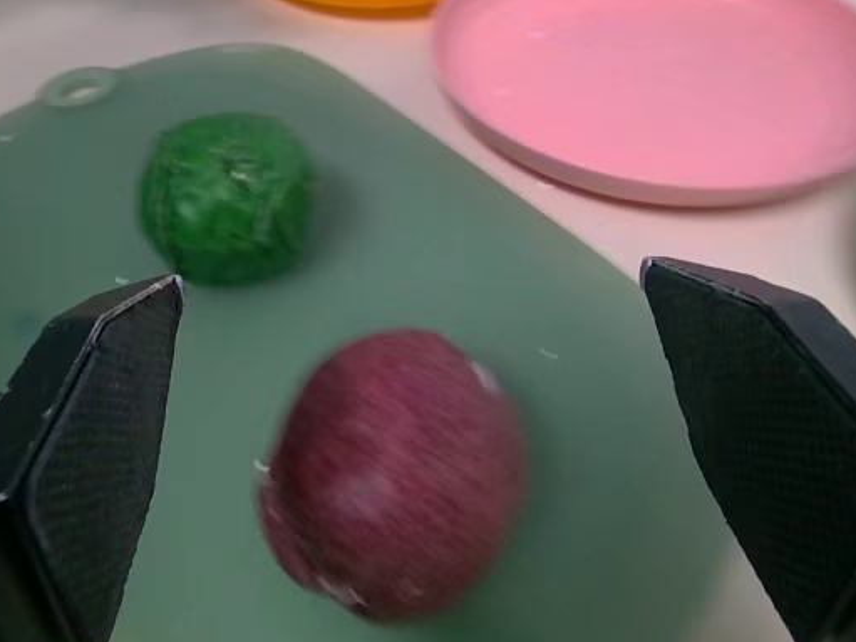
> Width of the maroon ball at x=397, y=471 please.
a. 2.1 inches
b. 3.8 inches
a
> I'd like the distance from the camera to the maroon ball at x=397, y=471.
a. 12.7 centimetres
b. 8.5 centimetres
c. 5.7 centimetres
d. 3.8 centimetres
a
